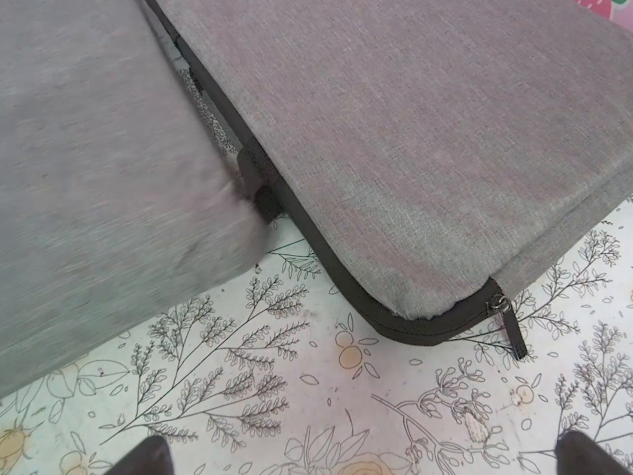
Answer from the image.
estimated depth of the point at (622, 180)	0.236 meters
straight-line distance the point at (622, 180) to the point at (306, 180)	0.208 meters
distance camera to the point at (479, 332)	0.218 meters
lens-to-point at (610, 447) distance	0.186 meters
